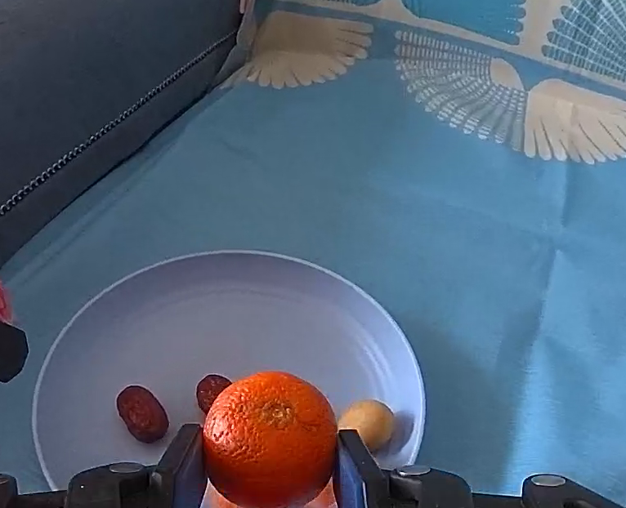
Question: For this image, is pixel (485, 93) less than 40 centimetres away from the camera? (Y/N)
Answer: N.

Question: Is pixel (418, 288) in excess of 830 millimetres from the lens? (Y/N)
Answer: N.

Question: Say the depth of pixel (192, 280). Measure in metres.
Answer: Depth: 0.36 metres.

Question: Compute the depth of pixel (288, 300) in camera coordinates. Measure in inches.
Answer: Looks like 14 inches.

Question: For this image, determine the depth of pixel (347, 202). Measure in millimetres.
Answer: The camera is 447 millimetres from pixel (347, 202).

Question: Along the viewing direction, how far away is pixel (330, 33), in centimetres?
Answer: It's roughly 62 centimetres from the lens.

